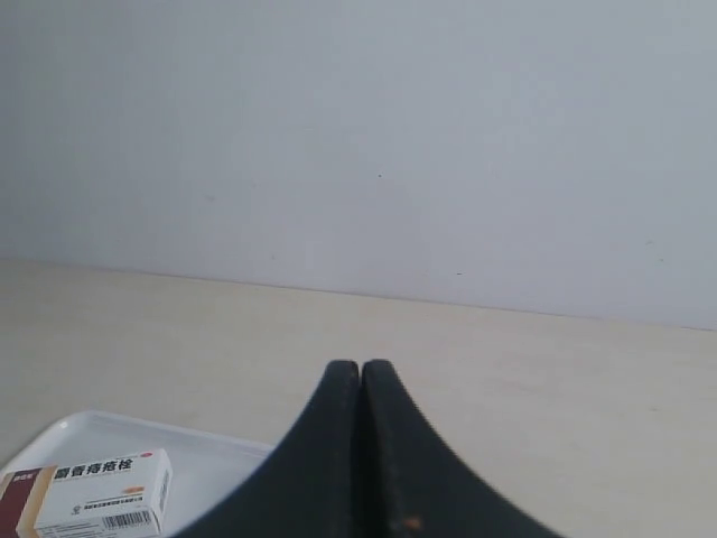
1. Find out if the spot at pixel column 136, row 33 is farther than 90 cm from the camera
nope
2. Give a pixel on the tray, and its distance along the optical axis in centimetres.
column 214, row 460, 49.1 cm
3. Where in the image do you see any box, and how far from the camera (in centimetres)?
column 95, row 493, 42.8 cm
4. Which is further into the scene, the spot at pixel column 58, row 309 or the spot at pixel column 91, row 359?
the spot at pixel column 58, row 309
